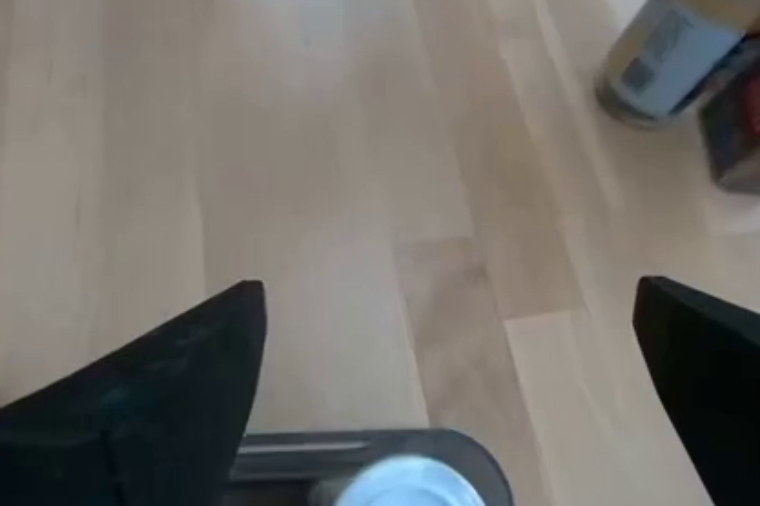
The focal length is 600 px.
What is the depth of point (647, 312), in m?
0.104
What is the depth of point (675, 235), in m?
0.340
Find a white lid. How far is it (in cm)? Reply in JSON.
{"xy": [410, 499], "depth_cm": 15.4}
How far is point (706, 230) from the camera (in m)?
0.346
